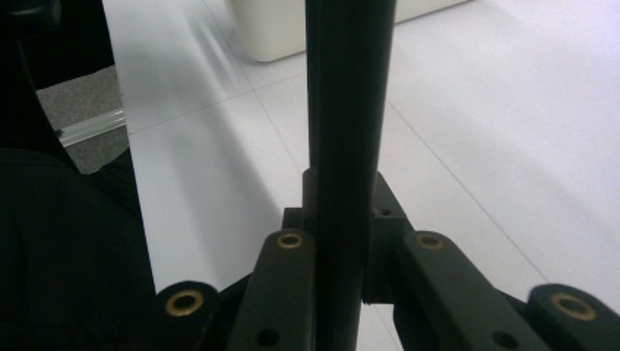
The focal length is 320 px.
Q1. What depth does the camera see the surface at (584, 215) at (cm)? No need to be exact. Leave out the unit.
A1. 19

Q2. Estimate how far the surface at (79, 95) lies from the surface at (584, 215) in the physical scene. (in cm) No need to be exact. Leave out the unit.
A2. 166

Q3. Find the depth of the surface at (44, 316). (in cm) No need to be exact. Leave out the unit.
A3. 17

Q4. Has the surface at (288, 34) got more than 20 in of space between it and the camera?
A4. No

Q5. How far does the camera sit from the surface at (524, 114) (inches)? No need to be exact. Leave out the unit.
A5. 10

